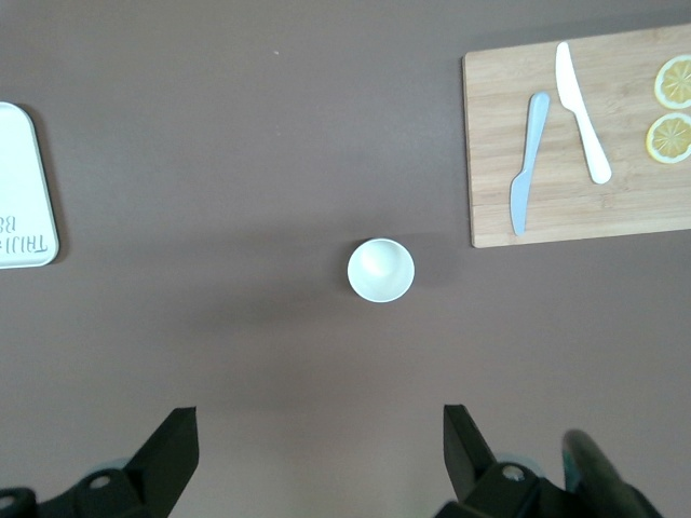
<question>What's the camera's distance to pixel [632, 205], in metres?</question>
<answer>0.522 m</answer>
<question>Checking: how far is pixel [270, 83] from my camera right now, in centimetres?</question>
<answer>53.0 cm</answer>
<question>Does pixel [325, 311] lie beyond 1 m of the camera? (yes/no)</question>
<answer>no</answer>
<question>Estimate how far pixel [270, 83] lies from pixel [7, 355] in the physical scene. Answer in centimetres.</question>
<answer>56.4 cm</answer>
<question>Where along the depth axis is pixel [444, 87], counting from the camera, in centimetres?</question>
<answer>51.9 cm</answer>
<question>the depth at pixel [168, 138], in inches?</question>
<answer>21.7 in</answer>
